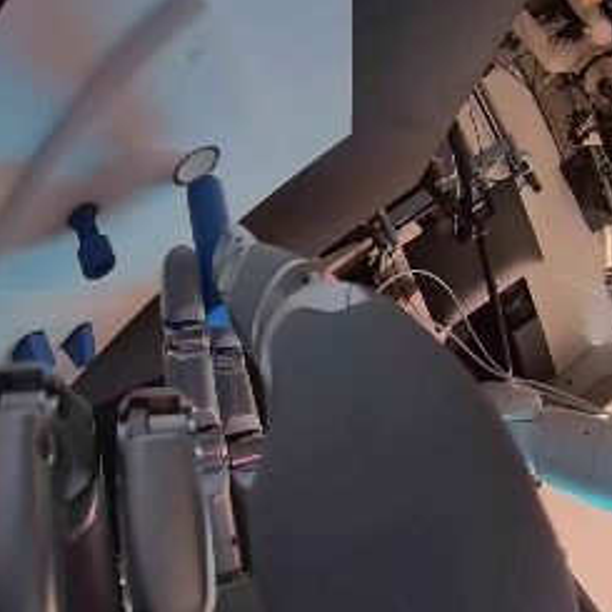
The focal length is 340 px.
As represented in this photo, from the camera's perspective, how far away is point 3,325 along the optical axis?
0.12 meters

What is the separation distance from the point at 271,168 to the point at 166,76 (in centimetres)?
11.2

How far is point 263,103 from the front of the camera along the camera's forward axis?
0.459 ft

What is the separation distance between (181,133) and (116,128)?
0.092 ft

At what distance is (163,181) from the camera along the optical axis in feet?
0.43

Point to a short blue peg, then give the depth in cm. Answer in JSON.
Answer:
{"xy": [91, 241], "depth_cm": 10.5}

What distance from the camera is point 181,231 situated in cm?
18.2

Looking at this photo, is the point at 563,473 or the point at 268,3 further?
the point at 563,473

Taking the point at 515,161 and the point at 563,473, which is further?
the point at 515,161

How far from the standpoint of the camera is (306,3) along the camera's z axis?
4.13 inches

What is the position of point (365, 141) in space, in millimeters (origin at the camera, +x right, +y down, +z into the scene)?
(51, -115, 280)

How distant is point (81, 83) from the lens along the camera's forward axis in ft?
0.24

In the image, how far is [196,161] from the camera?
13.6cm

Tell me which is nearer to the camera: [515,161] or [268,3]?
[268,3]

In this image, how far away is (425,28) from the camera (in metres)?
0.17

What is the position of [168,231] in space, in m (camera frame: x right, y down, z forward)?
(-0.073, -0.034, 0.171)

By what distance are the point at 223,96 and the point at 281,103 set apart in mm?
43

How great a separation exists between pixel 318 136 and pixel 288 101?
54 millimetres
